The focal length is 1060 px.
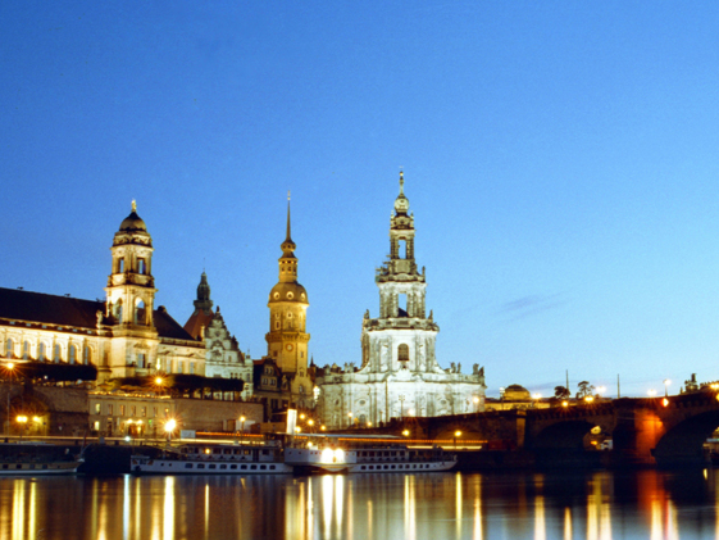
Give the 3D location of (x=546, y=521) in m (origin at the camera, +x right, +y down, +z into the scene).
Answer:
(7.33, 9.84, 41.27)

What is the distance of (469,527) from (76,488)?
31.3 meters

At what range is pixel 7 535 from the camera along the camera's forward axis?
33.7m

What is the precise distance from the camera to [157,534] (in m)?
35.3

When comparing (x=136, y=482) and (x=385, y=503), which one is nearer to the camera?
(x=385, y=503)

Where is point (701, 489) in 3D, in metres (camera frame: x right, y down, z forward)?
(21.49, 13.76, 66.04)

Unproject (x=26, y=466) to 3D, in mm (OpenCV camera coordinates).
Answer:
(-25089, 14772, 79965)

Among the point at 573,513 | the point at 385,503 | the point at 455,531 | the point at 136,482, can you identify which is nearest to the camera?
the point at 455,531

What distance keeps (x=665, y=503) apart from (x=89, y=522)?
2826cm

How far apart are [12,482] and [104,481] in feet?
21.3

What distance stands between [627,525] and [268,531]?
44.2 ft

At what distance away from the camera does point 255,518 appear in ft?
138

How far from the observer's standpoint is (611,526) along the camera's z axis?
128 feet

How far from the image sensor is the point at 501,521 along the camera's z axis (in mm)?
41389

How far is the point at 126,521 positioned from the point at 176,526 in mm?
2851

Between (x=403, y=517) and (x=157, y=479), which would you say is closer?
(x=403, y=517)

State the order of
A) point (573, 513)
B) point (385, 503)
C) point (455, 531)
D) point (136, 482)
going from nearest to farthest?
point (455, 531) < point (573, 513) < point (385, 503) < point (136, 482)

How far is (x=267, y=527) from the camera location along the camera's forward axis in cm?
3830

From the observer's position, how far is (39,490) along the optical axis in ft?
192

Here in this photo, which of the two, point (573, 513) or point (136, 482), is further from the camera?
point (136, 482)

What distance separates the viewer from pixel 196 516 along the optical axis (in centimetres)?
4269

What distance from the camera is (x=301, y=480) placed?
79.1m

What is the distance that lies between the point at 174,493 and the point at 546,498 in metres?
20.3
